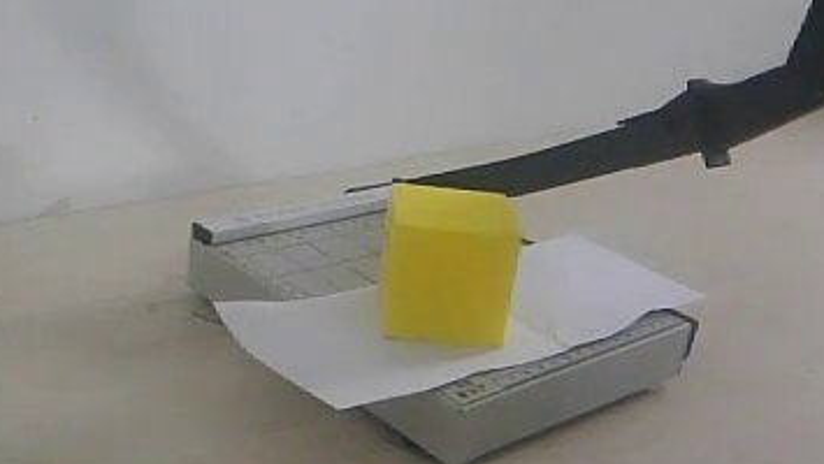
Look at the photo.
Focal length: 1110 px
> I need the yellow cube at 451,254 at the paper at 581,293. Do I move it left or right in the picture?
right
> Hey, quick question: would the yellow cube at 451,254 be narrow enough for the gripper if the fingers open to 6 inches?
yes
